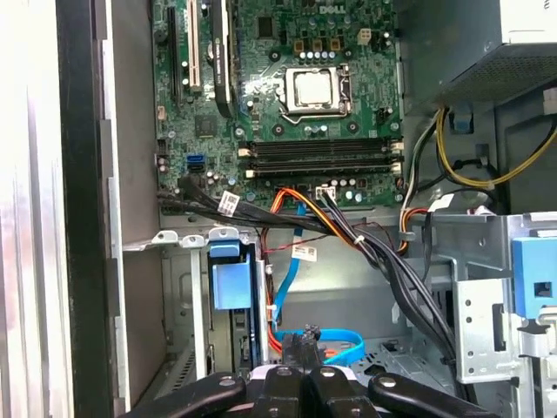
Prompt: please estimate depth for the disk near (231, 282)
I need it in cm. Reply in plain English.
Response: Its depth is about 20.1 cm.

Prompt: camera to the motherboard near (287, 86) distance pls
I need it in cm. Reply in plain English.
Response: It's about 34.2 cm away.

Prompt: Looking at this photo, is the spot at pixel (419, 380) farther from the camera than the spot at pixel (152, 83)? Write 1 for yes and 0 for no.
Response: 0

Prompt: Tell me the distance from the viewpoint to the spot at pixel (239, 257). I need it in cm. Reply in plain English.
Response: Around 20.9 cm.

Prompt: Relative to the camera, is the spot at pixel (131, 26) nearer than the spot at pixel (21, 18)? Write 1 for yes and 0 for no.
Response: 1

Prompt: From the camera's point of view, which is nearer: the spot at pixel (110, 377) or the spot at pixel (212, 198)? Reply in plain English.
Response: The closer one is the spot at pixel (110, 377).

